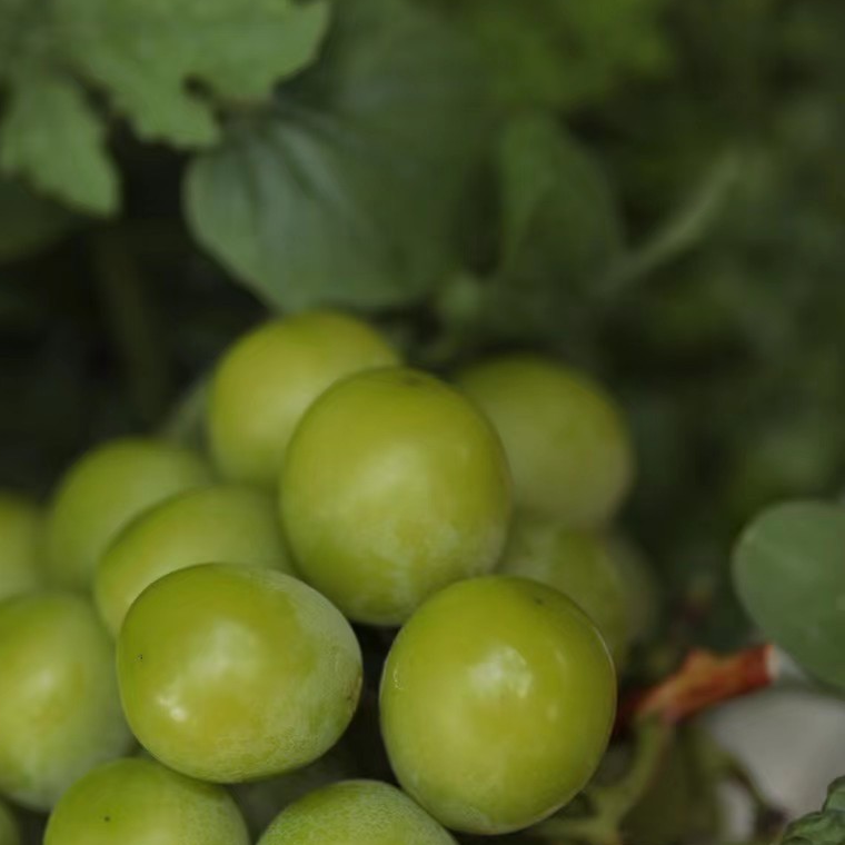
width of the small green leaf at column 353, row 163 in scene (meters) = 0.03
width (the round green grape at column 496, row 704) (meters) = 0.02
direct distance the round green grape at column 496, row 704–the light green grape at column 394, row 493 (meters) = 0.03
